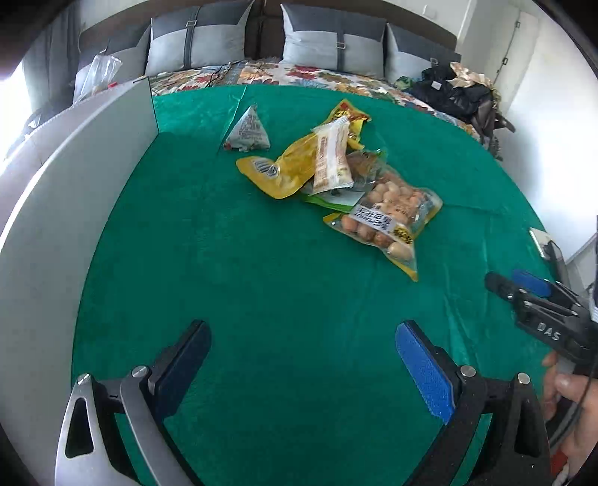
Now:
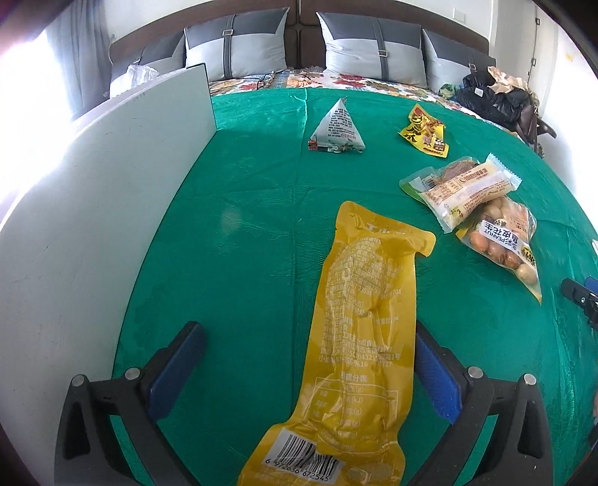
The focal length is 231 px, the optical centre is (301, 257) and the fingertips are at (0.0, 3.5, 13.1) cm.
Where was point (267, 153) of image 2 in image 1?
[192, 155]
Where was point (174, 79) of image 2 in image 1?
[120, 98]
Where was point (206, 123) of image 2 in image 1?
[147, 130]
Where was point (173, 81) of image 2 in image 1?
[118, 103]
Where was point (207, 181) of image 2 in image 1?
[145, 180]
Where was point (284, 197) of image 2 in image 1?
[196, 194]
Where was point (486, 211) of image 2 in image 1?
[366, 196]
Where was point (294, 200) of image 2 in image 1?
[202, 195]
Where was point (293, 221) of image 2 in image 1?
[198, 211]
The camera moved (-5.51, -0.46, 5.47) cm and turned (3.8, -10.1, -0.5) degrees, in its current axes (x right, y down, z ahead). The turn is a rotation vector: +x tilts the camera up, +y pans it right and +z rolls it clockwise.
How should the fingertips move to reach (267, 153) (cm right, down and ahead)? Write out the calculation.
In image 1: (192, 155)
Lens distortion: too large to triangulate
Depth by eye ≈ 21.7 cm
Right of the camera ≈ -3.5 cm
Down from the camera ≈ -10.6 cm
From the fingertips = (right, down, depth) - fingertips = (-3.5, -10.6, 21.7) - (0.0, 3.5, 13.1) = (-3.5, -14.1, 8.6) cm
Between the fingers? no
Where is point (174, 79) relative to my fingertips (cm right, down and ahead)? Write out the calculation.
In image 1: (120, 98)
Lens distortion: too large to triangulate
Depth by eye ≈ 13.8 cm
Right of the camera ≈ -11.6 cm
Down from the camera ≈ -16.2 cm
From the fingertips = (right, down, depth) - fingertips = (-11.6, -16.2, 13.8) - (0.0, 3.5, 13.1) = (-11.6, -19.7, 0.7) cm
Between the fingers? no
